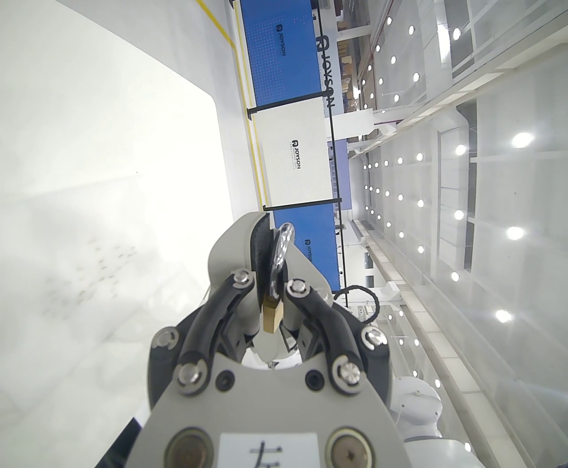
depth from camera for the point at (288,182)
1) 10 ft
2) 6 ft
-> 1
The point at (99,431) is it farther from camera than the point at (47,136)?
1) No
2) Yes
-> 2
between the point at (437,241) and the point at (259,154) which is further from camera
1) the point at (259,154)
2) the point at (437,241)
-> 2
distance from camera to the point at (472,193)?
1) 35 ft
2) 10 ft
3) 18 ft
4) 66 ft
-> 3
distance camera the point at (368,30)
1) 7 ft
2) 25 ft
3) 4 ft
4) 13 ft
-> 2
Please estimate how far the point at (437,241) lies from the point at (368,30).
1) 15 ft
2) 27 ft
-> 2
